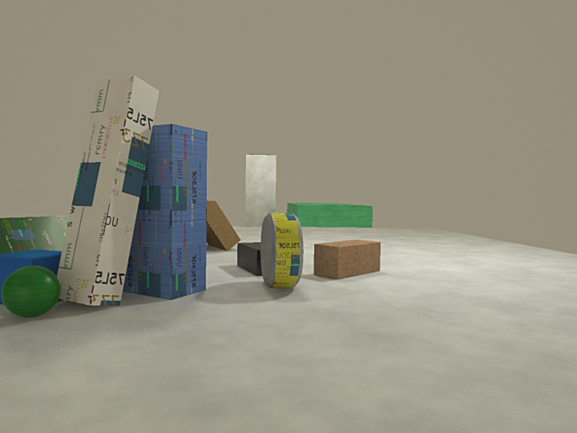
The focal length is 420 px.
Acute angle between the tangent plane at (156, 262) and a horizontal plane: 90°
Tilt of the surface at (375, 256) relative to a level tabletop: 90°
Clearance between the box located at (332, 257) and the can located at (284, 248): 4.8 cm
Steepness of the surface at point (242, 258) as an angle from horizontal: 90°
